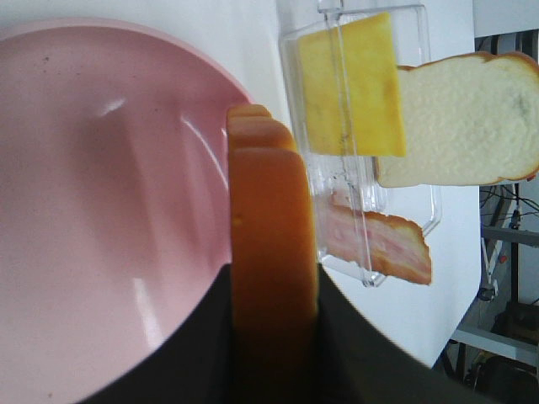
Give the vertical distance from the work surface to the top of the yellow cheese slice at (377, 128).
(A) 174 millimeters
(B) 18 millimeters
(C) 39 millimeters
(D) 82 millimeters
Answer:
D
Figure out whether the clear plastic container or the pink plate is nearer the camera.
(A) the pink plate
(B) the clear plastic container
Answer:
A
